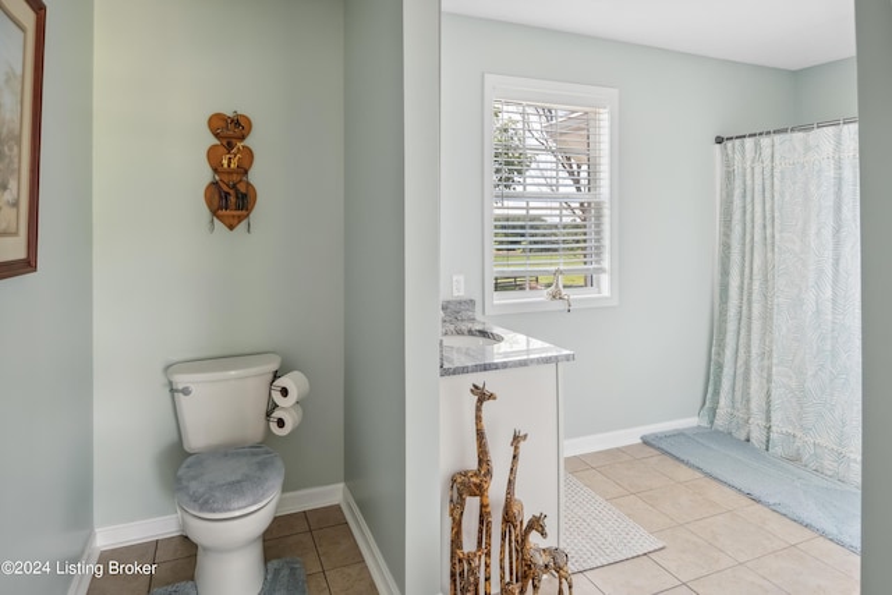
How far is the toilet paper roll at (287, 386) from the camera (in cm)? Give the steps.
Opposite edges: (270, 389), (309, 389)
Actual size ≈ 16.8 cm
Size in pixels = 309 - 270 = 39 px
Focal length ≈ 530 px
Distance from the camera = focal length * actual size / size in pixels = 530 * 16.8 / 39 = 228.3 cm
